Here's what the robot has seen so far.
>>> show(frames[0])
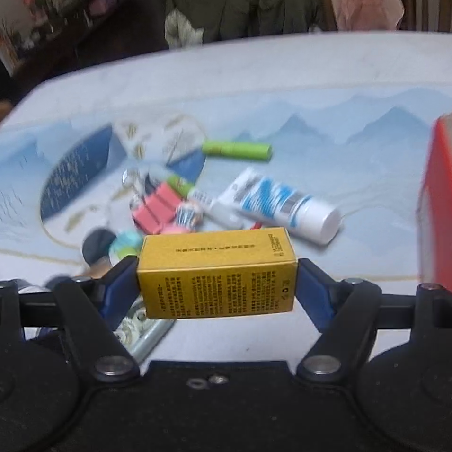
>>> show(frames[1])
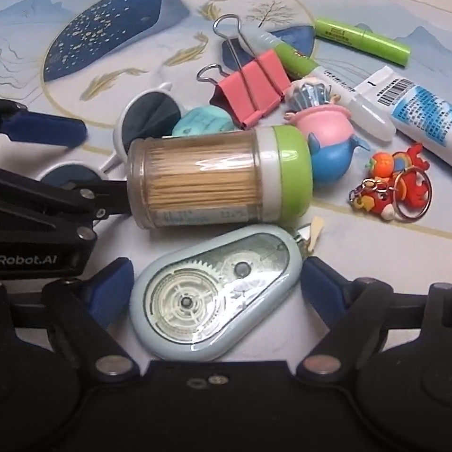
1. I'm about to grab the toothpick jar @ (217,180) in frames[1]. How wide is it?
0.041 meters
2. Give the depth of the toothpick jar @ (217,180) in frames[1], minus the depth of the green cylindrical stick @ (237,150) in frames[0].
-0.251 meters
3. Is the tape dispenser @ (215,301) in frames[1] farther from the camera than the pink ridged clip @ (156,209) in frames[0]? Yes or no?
No
